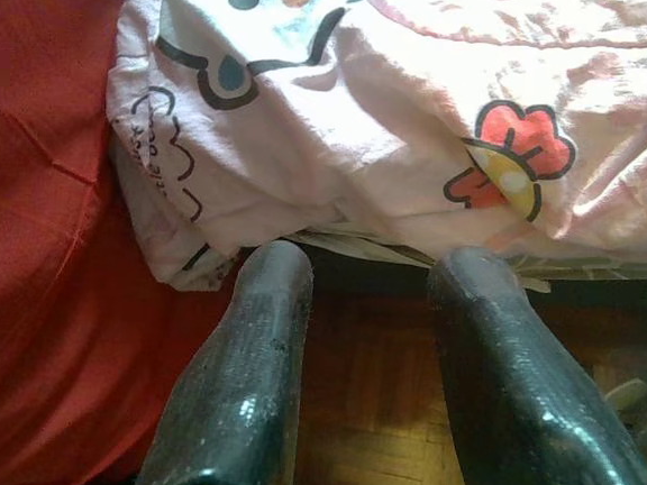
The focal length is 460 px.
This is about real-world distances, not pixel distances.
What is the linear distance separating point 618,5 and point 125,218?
1.276 feet

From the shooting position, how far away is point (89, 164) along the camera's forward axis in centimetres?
36.4

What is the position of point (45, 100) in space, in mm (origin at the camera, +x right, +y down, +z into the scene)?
(-190, -97, 317)

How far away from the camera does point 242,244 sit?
1.129 feet

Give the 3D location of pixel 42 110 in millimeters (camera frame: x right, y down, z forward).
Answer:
(-190, -89, 314)

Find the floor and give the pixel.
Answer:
[367, 429]

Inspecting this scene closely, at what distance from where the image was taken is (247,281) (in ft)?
0.262

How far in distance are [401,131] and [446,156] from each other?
0.089 ft

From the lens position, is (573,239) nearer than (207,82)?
Yes

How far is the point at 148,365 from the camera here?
0.448 metres

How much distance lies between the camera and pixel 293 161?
10.68 inches

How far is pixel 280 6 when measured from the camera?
0.270 meters

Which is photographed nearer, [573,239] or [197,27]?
[573,239]

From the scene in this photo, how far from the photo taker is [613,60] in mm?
200

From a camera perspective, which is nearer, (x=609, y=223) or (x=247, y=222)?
(x=609, y=223)

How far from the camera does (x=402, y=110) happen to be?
0.237 meters

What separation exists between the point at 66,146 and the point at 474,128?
29.0 cm

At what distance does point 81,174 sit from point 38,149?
4.2 cm
